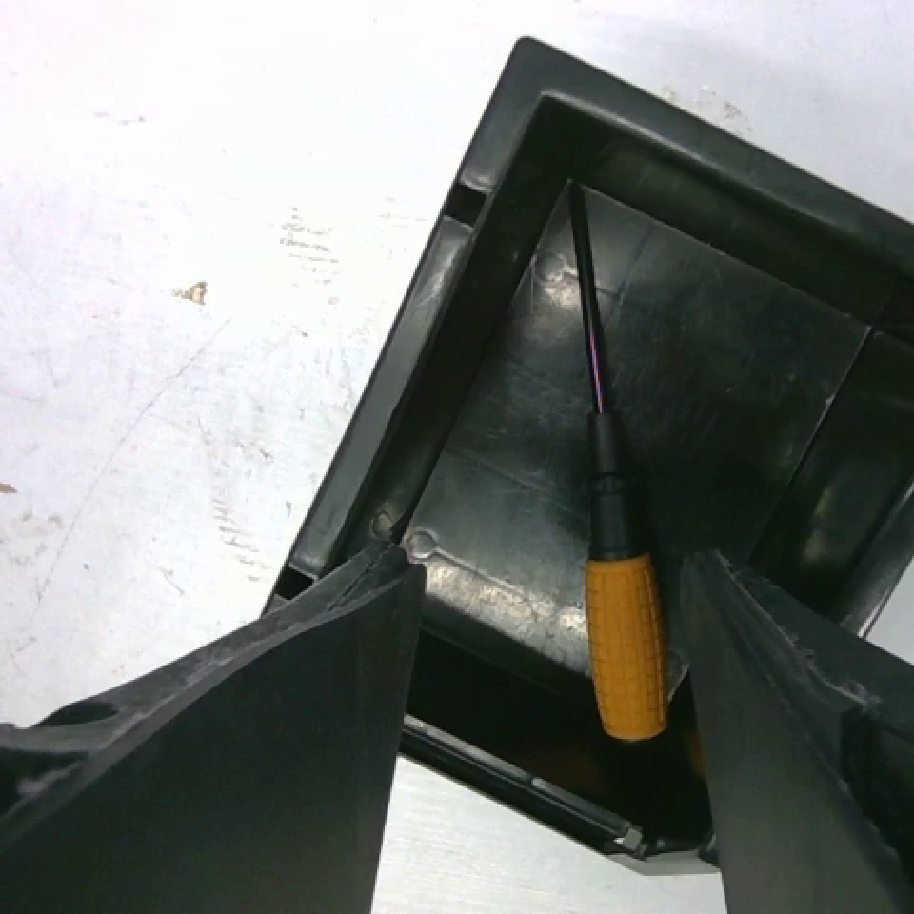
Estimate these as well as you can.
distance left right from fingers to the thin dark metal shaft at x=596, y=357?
right 0.5 inches
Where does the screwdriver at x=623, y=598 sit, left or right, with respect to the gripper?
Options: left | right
right
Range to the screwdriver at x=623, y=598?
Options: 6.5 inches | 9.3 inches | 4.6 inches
9.3 inches
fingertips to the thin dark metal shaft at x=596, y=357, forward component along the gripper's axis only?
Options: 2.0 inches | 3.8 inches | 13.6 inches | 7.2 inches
3.8 inches
